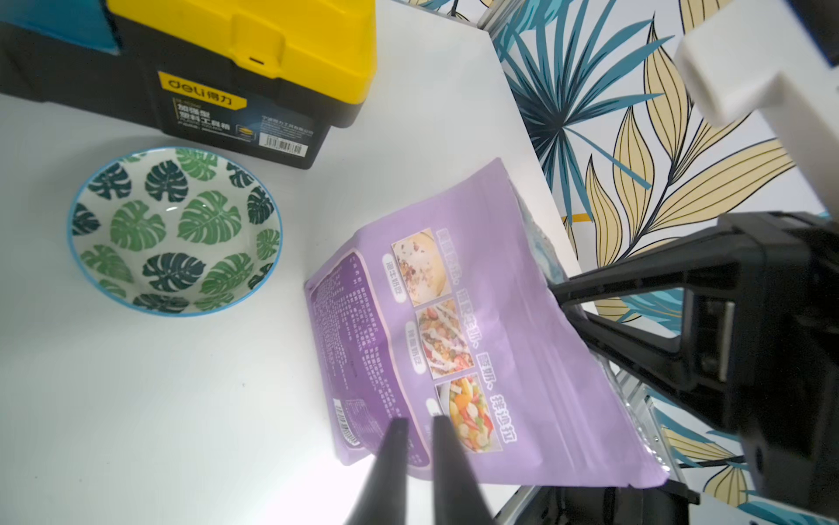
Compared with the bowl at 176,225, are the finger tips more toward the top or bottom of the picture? Bottom.
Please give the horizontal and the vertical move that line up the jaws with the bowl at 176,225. 205 millimetres to the left, 2 millimetres up.
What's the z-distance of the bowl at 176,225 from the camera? 248 millimetres.
